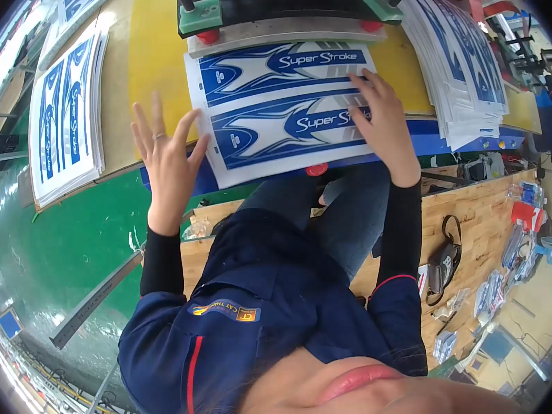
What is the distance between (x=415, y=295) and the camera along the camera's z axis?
0.27m

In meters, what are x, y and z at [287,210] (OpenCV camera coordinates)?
(0.026, 0.008, 0.494)

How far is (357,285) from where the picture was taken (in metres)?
0.67

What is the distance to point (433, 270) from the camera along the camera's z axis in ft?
2.15

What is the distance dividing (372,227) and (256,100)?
0.41 meters

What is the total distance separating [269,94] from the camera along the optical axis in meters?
0.28

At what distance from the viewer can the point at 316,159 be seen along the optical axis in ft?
1.09

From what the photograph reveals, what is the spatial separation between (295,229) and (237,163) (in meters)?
0.24

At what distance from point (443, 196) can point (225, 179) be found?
2.550ft

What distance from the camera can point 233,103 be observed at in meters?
0.28

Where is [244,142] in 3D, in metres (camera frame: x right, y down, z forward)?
(-0.046, -0.096, 0.301)

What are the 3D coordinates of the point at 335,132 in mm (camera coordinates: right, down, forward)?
(92, -115, 305)

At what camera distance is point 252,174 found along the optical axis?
1.094ft

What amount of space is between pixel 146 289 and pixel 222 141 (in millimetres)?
279

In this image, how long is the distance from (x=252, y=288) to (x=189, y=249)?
441mm

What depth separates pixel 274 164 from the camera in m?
0.33

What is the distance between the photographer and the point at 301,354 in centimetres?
17.5
